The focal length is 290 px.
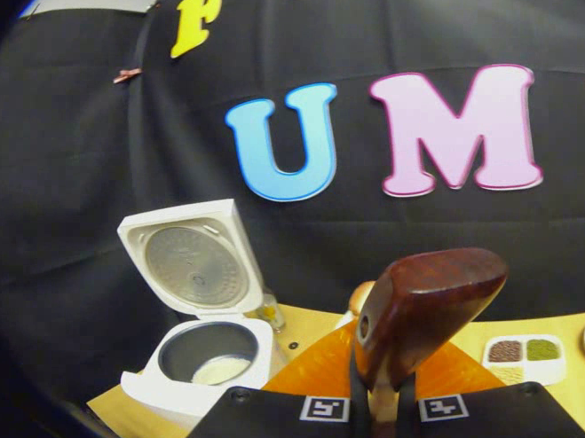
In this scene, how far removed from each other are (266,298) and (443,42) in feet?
2.576

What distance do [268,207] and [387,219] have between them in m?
0.333

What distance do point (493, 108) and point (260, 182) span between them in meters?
0.624

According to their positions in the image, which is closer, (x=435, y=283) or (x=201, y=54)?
(x=435, y=283)

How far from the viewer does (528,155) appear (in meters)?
0.433

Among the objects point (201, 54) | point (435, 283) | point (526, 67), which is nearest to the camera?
point (435, 283)

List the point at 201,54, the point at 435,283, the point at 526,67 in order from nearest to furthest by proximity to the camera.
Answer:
1. the point at 435,283
2. the point at 526,67
3. the point at 201,54

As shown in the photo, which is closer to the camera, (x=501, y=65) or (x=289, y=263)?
(x=501, y=65)

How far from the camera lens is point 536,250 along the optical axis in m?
0.475

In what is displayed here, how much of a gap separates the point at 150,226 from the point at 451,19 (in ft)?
2.569

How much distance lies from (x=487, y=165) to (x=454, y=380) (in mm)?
583

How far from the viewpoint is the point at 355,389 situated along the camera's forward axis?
7.8 cm

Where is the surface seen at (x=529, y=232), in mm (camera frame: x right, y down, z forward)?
(523, 50, 475)

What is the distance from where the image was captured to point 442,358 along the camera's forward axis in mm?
86

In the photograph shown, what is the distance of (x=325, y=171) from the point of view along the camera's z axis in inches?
26.85

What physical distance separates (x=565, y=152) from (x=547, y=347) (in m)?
0.490

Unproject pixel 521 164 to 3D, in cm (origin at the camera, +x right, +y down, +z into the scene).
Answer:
(47.8, -12.7, 44.7)

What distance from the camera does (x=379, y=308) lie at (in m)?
0.066

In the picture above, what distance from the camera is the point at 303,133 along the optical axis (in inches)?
26.85

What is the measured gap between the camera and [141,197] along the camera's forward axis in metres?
1.064

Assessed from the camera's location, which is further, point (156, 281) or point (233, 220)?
point (156, 281)

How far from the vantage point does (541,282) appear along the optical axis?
48.4cm

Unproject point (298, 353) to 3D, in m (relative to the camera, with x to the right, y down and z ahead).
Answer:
(-0.009, 0.351, 0.595)
